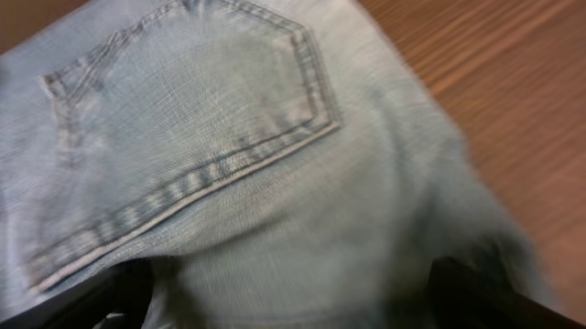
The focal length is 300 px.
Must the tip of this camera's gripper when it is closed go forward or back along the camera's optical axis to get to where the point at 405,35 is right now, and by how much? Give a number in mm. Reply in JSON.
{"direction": "forward", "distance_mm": 59}

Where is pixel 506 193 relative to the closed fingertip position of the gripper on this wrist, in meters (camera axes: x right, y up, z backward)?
(0.084, 0.023, -0.020)

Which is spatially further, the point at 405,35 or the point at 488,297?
the point at 405,35

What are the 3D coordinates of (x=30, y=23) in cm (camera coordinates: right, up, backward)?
(-15.9, 8.6, -18.1)

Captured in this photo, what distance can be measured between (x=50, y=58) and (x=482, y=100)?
22.7cm

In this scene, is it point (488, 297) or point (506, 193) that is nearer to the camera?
point (488, 297)

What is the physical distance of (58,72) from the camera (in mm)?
163

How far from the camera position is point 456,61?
141mm

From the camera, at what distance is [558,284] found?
0.331ft

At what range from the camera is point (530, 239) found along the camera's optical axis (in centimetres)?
10.7

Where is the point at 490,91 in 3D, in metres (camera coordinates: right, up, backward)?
(0.089, 0.032, -0.131)

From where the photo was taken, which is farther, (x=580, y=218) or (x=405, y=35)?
(x=405, y=35)

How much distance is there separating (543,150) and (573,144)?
0.010 m

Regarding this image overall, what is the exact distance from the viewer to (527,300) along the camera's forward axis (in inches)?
2.51

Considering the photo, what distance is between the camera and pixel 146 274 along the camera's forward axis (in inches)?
3.61

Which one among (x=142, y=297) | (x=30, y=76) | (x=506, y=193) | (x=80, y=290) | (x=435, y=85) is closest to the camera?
(x=80, y=290)

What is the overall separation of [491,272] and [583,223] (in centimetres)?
3.8

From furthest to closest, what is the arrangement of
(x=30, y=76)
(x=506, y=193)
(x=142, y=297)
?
(x=30, y=76) → (x=506, y=193) → (x=142, y=297)

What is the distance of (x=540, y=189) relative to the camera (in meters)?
0.113

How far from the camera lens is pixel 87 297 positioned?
2.65 inches

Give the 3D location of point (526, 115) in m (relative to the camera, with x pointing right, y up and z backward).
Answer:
(0.100, 0.020, -0.124)

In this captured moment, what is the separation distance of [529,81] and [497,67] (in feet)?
0.047

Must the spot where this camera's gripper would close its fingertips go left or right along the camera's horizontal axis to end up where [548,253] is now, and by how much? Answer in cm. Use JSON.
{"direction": "right", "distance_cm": 9.2}

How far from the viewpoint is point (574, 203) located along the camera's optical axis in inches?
4.27

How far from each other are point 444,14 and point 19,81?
0.771ft

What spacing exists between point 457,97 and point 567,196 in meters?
0.056

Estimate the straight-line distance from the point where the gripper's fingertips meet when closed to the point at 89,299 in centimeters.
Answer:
5.4
